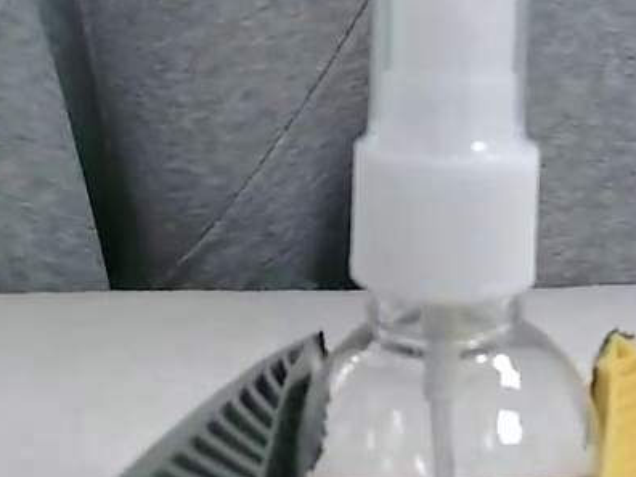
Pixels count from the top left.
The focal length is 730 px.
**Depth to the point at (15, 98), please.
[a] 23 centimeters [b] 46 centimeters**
[a] 23 centimeters

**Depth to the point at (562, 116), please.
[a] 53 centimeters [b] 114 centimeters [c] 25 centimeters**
[c] 25 centimeters

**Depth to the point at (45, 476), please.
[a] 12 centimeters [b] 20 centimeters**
[b] 20 centimeters

